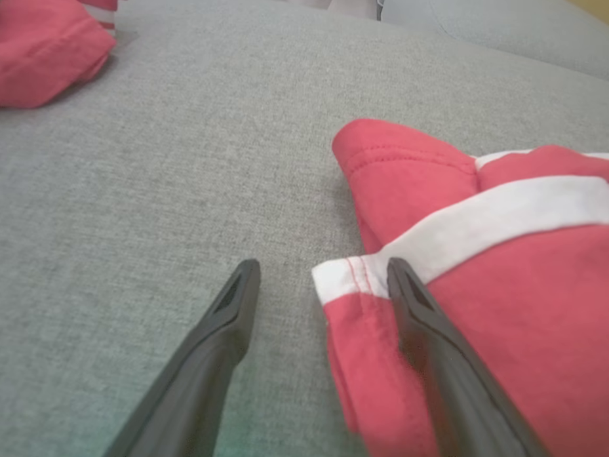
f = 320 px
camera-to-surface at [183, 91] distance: 17.2 cm
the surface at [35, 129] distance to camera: 14.3 cm
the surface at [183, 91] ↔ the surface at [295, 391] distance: 15.5 cm
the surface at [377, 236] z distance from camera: 11.3 cm
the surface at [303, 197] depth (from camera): 13.2 cm
